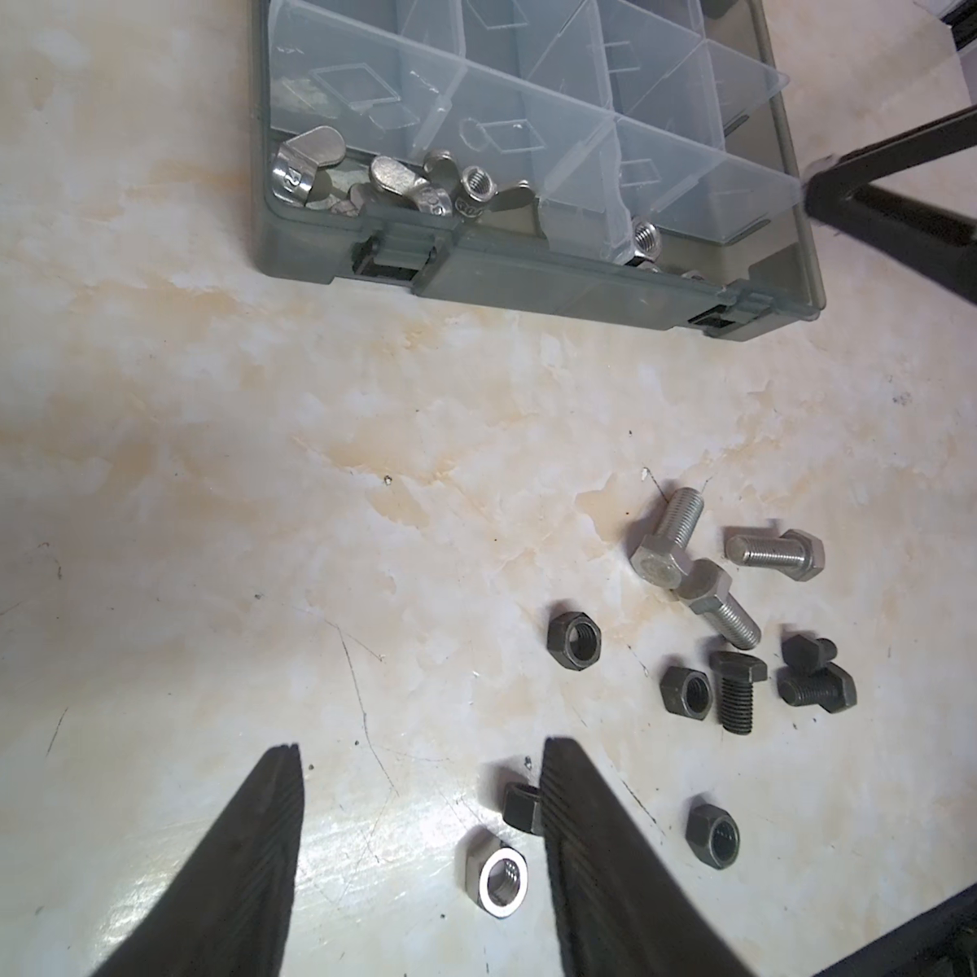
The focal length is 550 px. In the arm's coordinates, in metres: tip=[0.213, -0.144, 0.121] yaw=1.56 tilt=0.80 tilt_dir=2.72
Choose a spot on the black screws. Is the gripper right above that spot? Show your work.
Black screws: at (735, 689)
Spot straight below the gripper: (288, 696)
Gap right in the picture ≈ 0.215 m
Gap up in the picture ≈ -0.008 m
Picture right, in the arm's axes = (cos(yaw), sin(yaw)) = (cos(1.56), sin(1.56)) = (0.011, 1.000)
Picture up, in the arm's axes = (-sin(yaw), cos(yaw)) = (-1.000, 0.011)
Move = gap right * picture right + gap up * picture up = 0.215 * (0.011, 1.000) + (-0.008) * (-1.000, 0.011) = (0.010, 0.215) m
Goal = tip + move = (0.213, -0.144) + (0.010, 0.215) = (0.223, 0.071) m
Length of the move = sqrt(0.010^2 + 0.215^2) = 0.215 m
Lined up (within 0.02 m)? 0.215 >= 0.02, so no
